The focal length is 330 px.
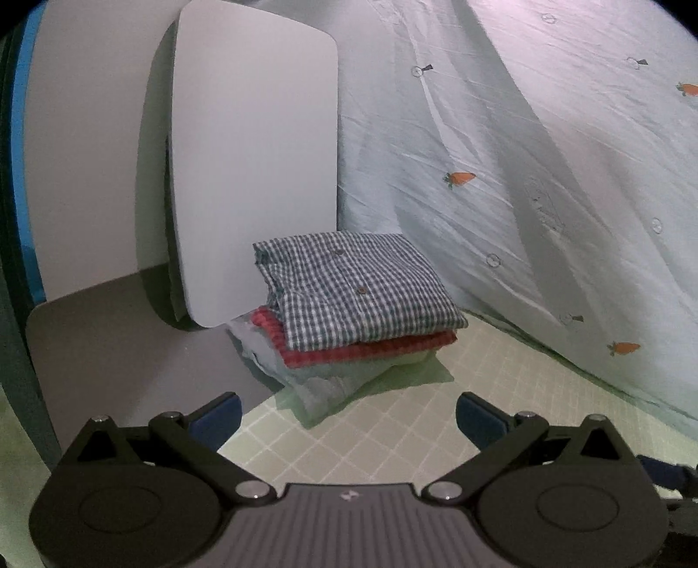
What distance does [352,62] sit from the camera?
50.5 cm

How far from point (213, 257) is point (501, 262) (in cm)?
48.9

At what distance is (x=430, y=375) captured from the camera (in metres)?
0.500

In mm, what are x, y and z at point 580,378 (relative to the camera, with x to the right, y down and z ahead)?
(446, 118, 508)

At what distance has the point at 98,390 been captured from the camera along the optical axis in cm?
35.6

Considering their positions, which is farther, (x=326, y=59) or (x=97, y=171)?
(x=326, y=59)

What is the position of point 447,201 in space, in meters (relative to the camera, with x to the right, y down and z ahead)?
(0.173, -0.206, 0.537)

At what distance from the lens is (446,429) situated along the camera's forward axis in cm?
41.0

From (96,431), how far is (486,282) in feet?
1.938

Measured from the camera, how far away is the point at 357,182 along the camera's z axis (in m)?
0.603

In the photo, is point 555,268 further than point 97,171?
Yes

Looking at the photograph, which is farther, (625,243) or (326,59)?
(326,59)

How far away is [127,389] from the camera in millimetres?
378

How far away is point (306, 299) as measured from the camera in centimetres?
42.4

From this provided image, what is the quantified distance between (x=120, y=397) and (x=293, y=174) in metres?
0.472

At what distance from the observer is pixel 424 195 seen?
21.92 inches

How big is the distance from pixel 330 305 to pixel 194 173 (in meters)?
0.289

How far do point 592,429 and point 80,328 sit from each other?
0.598 m

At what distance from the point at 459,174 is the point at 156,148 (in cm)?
50.4

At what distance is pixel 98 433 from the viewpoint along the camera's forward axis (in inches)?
2.73

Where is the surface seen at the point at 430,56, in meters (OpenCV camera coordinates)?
(0.144, -0.465, 0.431)
